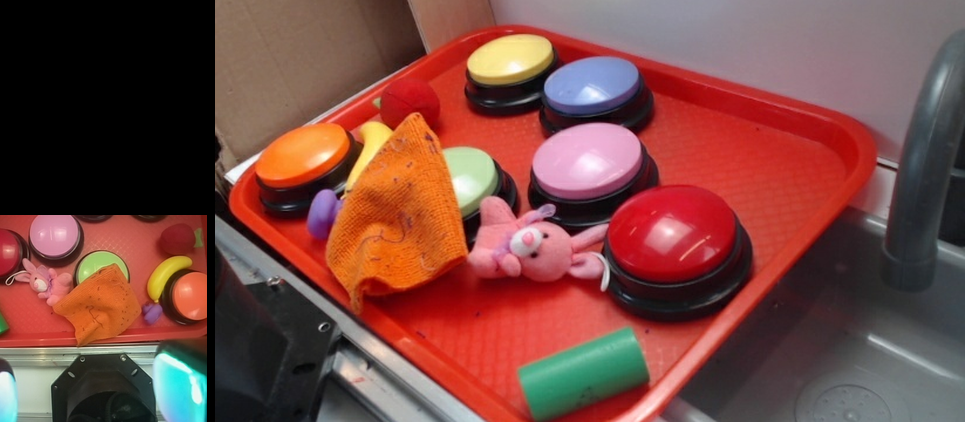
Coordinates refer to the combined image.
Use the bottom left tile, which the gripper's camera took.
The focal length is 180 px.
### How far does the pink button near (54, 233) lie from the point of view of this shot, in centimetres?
Roughly 25.8cm.

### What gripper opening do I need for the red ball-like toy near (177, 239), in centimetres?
It's about 5.1cm across.

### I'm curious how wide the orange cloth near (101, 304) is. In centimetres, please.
Something like 9.7cm.

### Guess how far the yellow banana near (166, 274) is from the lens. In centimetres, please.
Around 26.6cm.

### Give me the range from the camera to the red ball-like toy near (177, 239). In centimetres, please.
The depth is 25.8cm.

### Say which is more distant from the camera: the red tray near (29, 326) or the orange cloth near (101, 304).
It would be the red tray.

